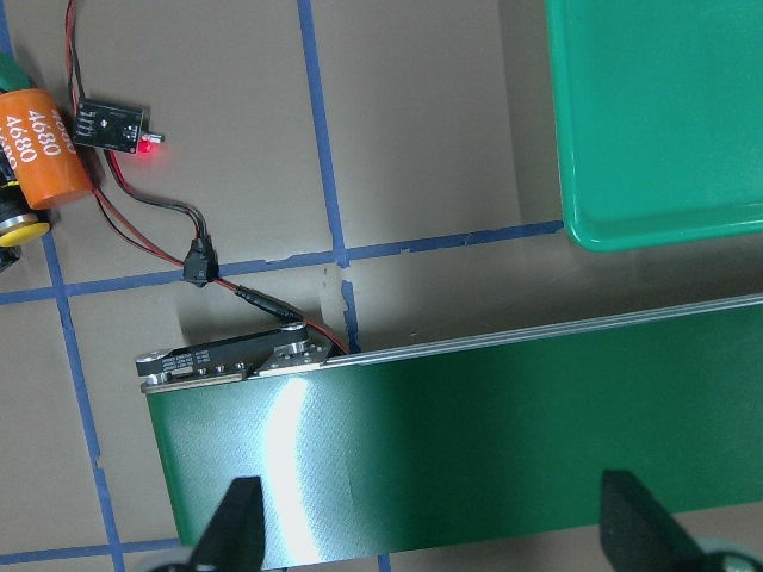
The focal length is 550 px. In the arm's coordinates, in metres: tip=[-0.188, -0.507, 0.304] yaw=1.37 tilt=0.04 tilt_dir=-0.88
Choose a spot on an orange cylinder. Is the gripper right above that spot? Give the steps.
Orange cylinder: at (36, 142)
Where the gripper would land: (408, 307)
Gap right in the image ≈ -0.278 m
Gap up in the image ≈ 0.134 m
Image right, in the arm's axes = (cos(yaw), sin(yaw)) = (cos(1.37), sin(1.37)) = (0.199, 0.980)
Image up, in the arm's axes = (-sin(yaw), cos(yaw)) = (-0.980, 0.199)
Move = gap right × image right + gap up × image up = -0.278 × (0.199, 0.980) + 0.134 × (-0.980, 0.199) = (-0.187, -0.246) m
New position = tip + move = (-0.188, -0.507) + (-0.187, -0.246) = (-0.375, -0.753) m
Length of the move = √((-0.187)² + (-0.246)²) = 0.309 m
Lined up (within 0.02 m)? 0.309 ≥ 0.02, so no
